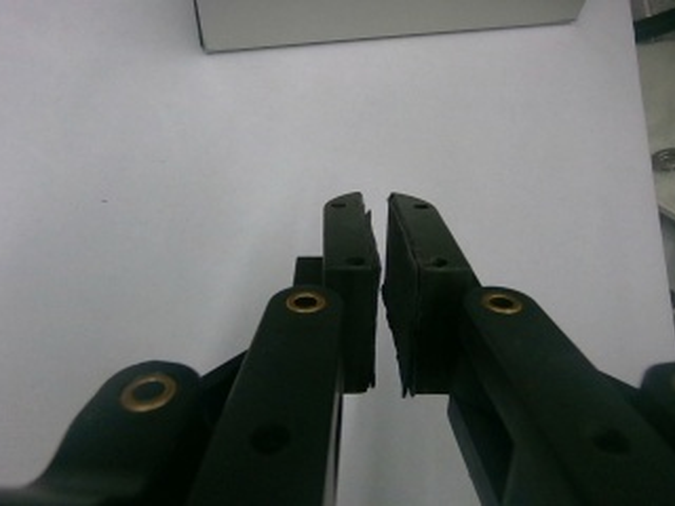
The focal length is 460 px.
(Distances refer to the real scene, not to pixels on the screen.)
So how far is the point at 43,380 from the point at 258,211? 7.4 cm
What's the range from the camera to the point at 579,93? 18.5 cm
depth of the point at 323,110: 16.4 cm
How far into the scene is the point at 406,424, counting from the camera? 12.9 cm
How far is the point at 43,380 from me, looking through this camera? 12.1 cm
